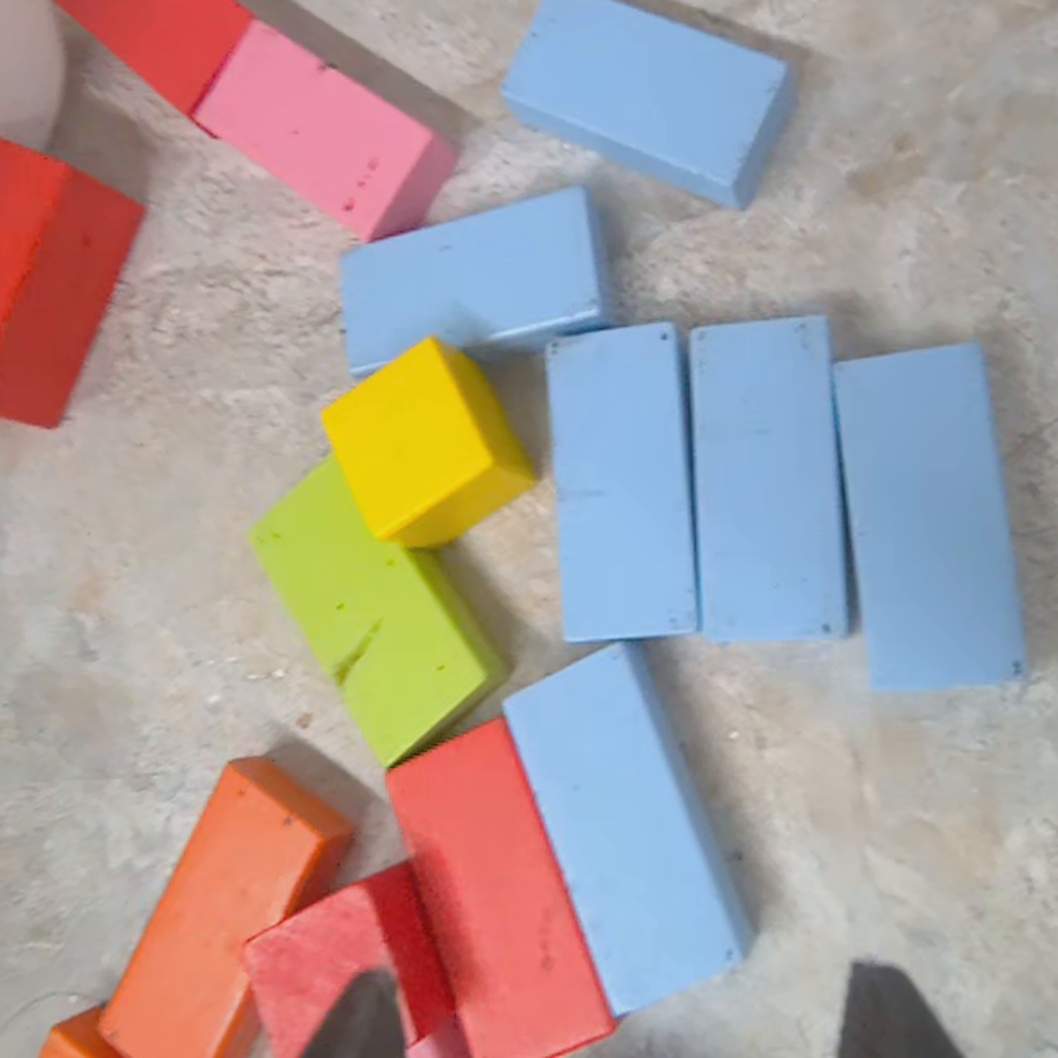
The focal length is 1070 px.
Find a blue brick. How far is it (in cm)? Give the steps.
Position in the image: (493, 278)
Endpoints: (345, 323), (601, 253)
Span in the image = √((601 - 345)² + (323 - 253)²) = 265 px
Physical span ≈ 6.2 cm
Distance from the camera = focal length × physical span / span in the image = 1070 × 6.2 / 265 = 25.0 cm
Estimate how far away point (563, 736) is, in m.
0.219
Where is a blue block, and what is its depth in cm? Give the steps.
Position in the image: (630, 85)
Endpoints: (525, 41), (775, 141)
Span in the image = √((775 - 525)² + (141 - 41)²) = 269 px
Physical span ≈ 6.3 cm
Distance from the camera = focal length × physical span / span in the image = 1070 × 6.3 / 269 = 25.1 cm
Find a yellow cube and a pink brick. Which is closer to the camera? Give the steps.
Yellow cube: at (418, 431), depth ≈ 22.3 cm
Pink brick: at (290, 112), depth ≈ 26.4 cm
Comparison: 22.3 < 26.4
Closer to the camera: yellow cube
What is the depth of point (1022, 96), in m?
0.232
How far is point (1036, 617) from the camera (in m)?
0.213
